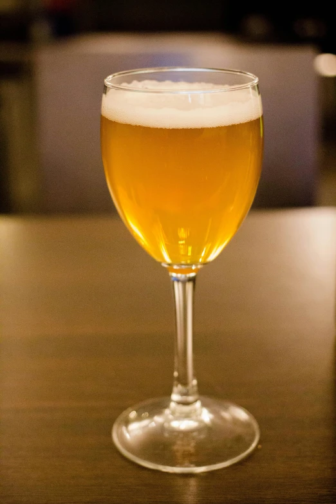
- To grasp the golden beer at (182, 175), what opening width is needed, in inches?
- 2.8 inches
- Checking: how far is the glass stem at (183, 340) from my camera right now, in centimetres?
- 49.4 centimetres
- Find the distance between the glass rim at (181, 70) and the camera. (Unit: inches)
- 20.0 inches
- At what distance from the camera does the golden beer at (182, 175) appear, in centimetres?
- 45.4 centimetres
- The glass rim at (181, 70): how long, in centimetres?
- 7.4 centimetres
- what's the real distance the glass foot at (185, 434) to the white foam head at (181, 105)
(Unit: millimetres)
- 154 millimetres
